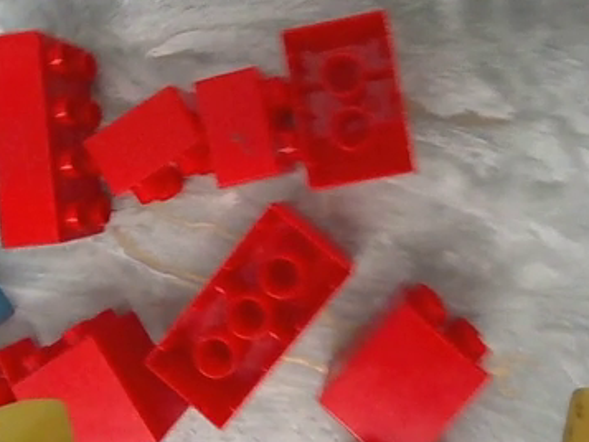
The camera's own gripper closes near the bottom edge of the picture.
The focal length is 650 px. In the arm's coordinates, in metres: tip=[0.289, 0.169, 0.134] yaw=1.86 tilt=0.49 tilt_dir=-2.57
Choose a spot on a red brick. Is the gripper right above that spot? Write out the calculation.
Red brick: at (408, 375)
Spot straight below the gripper: (368, 297)
Gap right in the image ≈ 0.013 m
Gap up in the image ≈ -0.017 m
Image right, in the arm's axes = (cos(yaw), sin(yaw)) = (cos(1.86), sin(1.86)) = (-0.285, 0.958)
Image up, in the arm's axes = (-sin(yaw), cos(yaw)) = (-0.958, -0.285)
Move = gap right × image right + gap up × image up = 0.013 × (-0.285, 0.958) + (-0.017) × (-0.958, -0.285) = (0.013, 0.017) m
New position = tip + move = (0.289, 0.169) + (0.013, 0.017) = (0.302, 0.186) m
Length of the move = √(0.013² + 0.017²) = 0.021 m
Lined up (within 0.02 m)? 0.021 ≥ 0.02, so no
